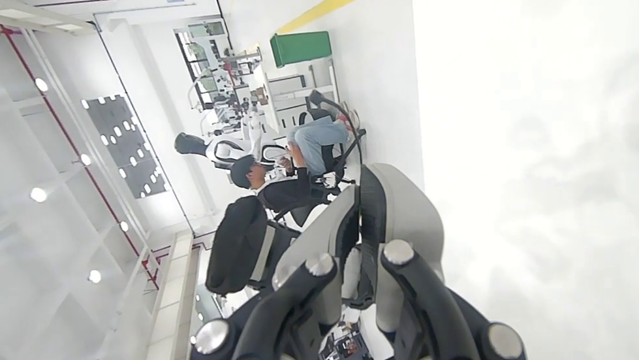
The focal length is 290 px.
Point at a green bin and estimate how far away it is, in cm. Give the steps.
Location: (299, 47)
Endpoints: (272, 52), (329, 39)
Size in the image = √((329 − 272)² + (52 − 39)²) = 58 px
Actual size ≈ 49.0 cm
Depth = focal length × actual size ÷ size in the image = 290 × 49.0 ÷ 58 = 245.0 cm
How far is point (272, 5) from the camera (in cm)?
391.7
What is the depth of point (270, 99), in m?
2.437
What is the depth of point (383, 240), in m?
0.100
